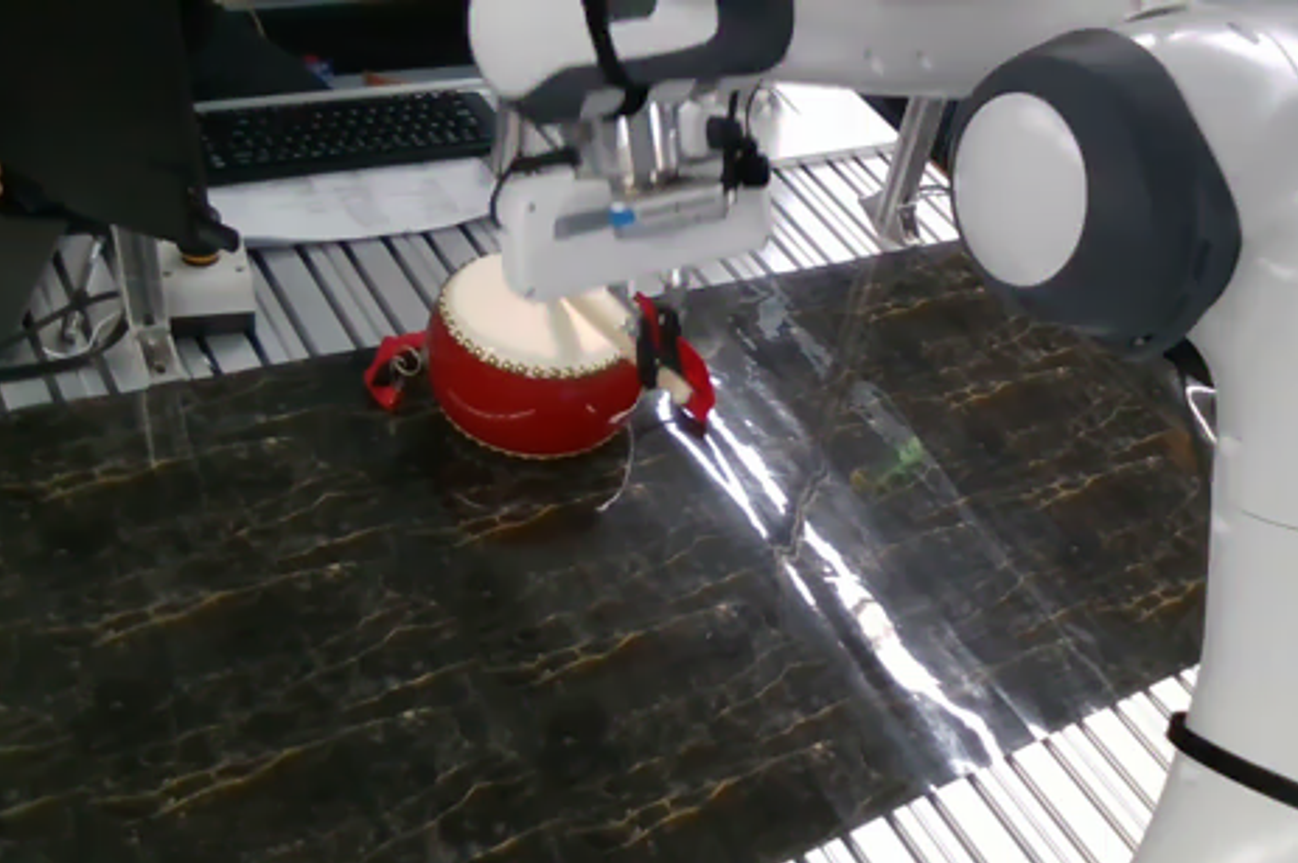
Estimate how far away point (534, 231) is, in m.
0.849
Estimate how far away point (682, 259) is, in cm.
91.9
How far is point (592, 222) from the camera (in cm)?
87.4
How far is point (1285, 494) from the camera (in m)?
0.460
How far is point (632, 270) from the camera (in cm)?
90.0
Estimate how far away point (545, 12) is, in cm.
67.6
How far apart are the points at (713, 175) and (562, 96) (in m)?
0.204
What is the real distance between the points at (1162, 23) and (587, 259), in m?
0.501
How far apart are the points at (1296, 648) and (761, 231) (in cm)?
58.4
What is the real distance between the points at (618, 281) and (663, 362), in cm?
8.5
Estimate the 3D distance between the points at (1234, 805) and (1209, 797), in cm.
1.2
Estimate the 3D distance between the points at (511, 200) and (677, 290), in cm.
14.0
